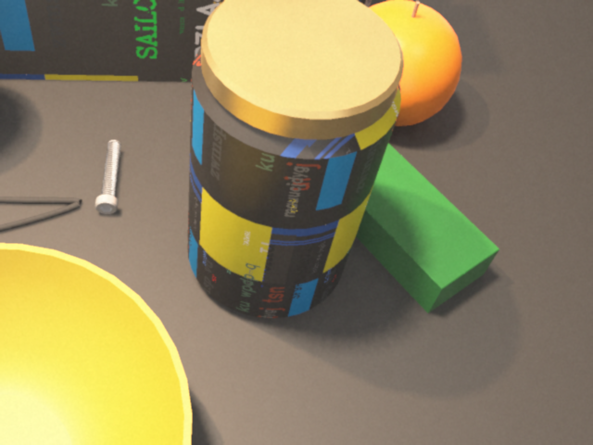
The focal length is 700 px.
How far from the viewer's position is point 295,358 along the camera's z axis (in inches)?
14.37

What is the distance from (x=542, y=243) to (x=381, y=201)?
11.2 cm

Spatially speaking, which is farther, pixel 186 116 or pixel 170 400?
pixel 186 116

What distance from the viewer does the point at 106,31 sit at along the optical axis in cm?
43.5

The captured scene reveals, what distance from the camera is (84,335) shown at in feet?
1.082

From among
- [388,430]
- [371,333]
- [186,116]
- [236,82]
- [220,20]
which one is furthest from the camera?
[186,116]

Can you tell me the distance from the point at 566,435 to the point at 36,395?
264 mm

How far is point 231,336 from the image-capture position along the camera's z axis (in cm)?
36.7

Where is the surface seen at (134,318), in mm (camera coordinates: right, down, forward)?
(-72, 43, 314)

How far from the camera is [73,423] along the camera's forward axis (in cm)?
32.4

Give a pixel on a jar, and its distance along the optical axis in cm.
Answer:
(285,146), 26.9 cm

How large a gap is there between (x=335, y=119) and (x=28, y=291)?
0.561 feet

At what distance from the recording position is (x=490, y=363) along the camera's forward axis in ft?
1.243

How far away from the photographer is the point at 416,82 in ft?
1.394

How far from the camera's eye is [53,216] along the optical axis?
0.395 metres

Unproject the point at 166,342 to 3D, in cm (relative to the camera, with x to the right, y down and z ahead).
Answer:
(-5.6, 5.1, 30.1)

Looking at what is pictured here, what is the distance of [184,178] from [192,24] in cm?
9.8

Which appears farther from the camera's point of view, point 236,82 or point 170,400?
point 170,400
